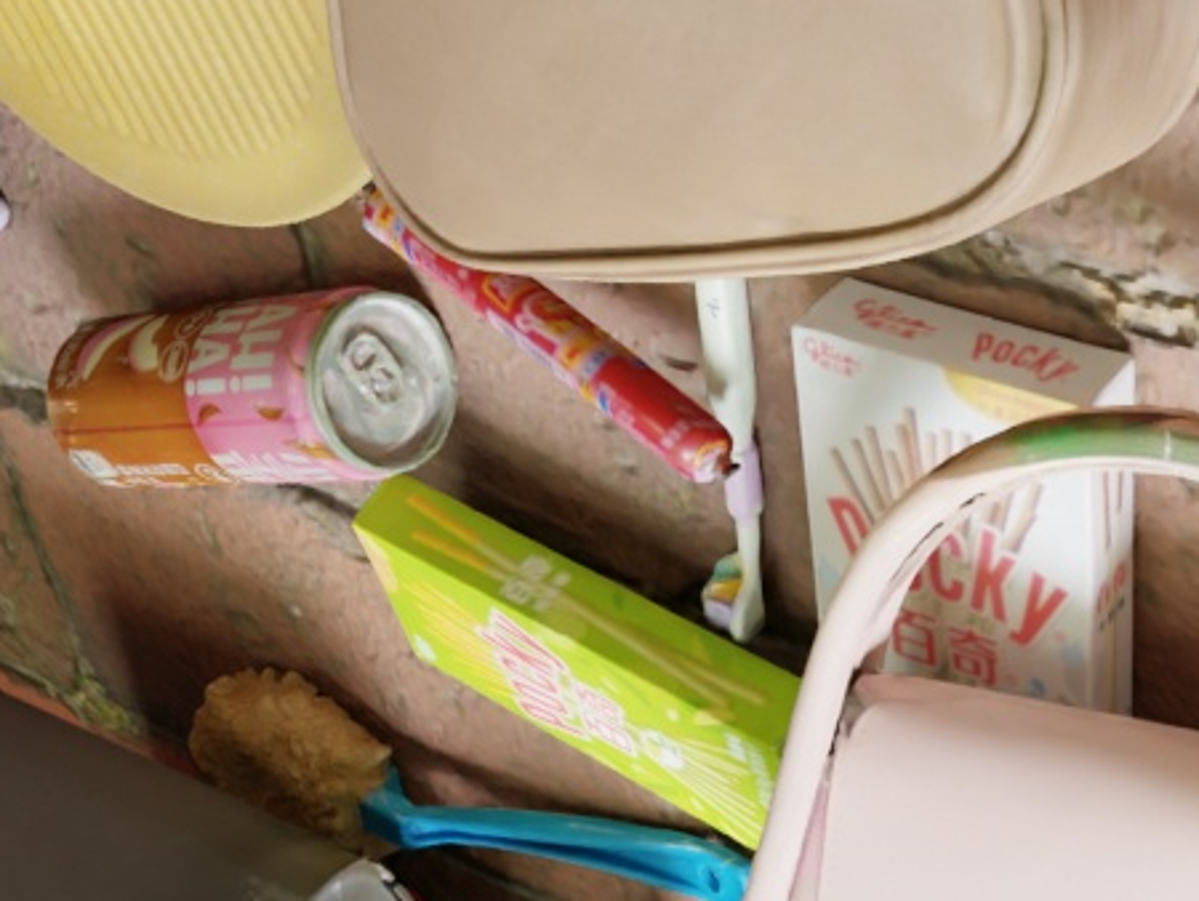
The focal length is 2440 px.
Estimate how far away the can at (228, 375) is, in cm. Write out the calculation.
Endpoints: (44, 388), (457, 385)
Actual span ≈ 13.0 cm
Span in pixels = √((457 − 44)² + (388 − 385)²) = 413 px
Distance from the camera = focal length × actual span ÷ span in pixels = 2440 × 13.0 ÷ 413 = 76.8 cm
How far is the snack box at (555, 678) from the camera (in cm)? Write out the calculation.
Endpoints: (354, 531), (778, 766)
Actual span ≈ 14.8 cm
Span in pixels = √((778 − 354)² + (766 − 531)²) = 485 px
Distance from the camera = focal length × actual span ÷ span in pixels = 2440 × 14.8 ÷ 485 = 74.5 cm
